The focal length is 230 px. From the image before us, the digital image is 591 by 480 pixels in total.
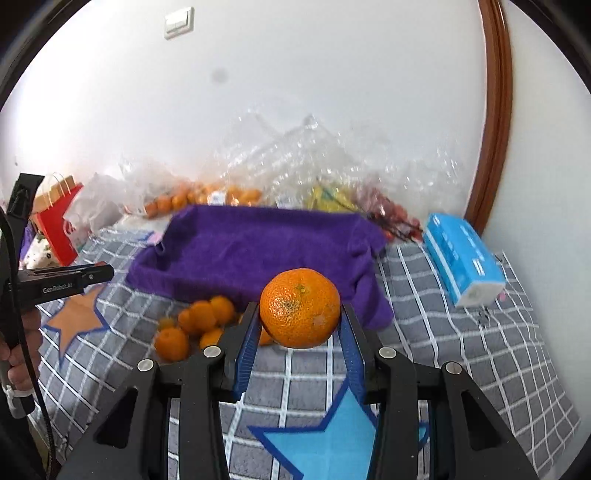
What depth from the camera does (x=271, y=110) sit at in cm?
44.0

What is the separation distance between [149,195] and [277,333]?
1.547 feet

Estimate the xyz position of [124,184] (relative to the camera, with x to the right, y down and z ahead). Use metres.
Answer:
(-0.370, -0.143, 0.360)

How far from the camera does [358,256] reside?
1.026 feet

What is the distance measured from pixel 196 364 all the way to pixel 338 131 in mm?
509

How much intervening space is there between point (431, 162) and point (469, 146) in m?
0.17

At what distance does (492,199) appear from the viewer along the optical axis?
41.7 centimetres

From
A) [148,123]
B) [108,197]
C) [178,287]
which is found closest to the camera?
[178,287]

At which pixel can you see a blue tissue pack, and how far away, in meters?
(461, 266), 0.252 meters

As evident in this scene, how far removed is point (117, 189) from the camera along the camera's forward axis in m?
0.36

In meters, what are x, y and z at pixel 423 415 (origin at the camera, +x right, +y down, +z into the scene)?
(0.118, 0.157, 0.151)

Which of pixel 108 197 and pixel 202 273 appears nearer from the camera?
pixel 202 273

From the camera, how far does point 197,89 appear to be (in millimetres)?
409

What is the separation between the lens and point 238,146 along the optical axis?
440mm

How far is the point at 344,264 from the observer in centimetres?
33.8

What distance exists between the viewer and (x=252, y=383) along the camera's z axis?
19.7 centimetres

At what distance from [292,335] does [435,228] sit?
32.8cm

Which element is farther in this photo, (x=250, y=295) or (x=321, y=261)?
(x=321, y=261)
